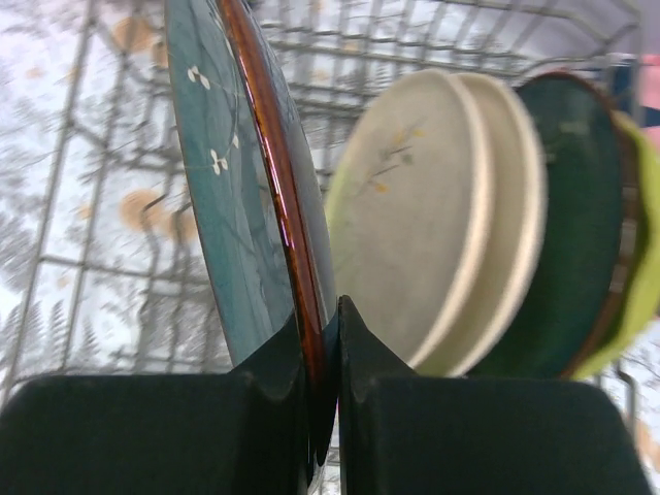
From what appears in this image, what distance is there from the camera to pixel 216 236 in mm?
236

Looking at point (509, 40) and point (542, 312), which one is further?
point (509, 40)

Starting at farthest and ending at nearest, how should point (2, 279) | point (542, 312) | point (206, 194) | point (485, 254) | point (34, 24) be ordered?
1. point (34, 24)
2. point (2, 279)
3. point (206, 194)
4. point (542, 312)
5. point (485, 254)

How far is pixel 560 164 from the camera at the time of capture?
0.726 ft

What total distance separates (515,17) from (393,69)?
13.3 centimetres

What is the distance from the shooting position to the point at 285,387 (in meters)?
0.07

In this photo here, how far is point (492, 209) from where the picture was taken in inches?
7.51

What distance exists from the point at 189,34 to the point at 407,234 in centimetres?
15.4

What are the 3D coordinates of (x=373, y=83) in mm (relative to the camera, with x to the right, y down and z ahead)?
(43, -169, 403)

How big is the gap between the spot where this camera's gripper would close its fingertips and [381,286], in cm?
11.6

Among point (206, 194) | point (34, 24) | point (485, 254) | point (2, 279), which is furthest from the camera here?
point (34, 24)

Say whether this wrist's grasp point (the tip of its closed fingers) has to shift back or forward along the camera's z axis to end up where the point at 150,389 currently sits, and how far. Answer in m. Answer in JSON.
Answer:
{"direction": "back", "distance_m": 0.115}

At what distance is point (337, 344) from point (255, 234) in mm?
102

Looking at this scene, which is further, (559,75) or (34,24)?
(34,24)

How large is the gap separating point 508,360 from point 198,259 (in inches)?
10.74

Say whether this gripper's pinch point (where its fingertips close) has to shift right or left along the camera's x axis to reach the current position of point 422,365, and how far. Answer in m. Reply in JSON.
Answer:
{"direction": "right", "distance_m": 0.050}

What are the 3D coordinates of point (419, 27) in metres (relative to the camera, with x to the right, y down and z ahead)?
(0.091, -0.231, 0.413)

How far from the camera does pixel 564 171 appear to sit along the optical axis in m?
0.22

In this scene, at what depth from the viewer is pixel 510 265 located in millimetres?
184

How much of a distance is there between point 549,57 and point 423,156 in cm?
27.4

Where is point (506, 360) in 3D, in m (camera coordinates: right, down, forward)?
(0.099, 0.061, 0.225)

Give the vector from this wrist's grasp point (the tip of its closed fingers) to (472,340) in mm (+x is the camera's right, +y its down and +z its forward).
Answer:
(71, 24, 48)

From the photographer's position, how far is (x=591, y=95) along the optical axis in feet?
0.68

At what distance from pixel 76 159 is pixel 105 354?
0.613 ft

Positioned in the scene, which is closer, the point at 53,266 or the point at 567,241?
the point at 567,241

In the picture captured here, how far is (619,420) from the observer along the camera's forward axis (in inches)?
1.28

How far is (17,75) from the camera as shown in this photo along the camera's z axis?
39.4cm
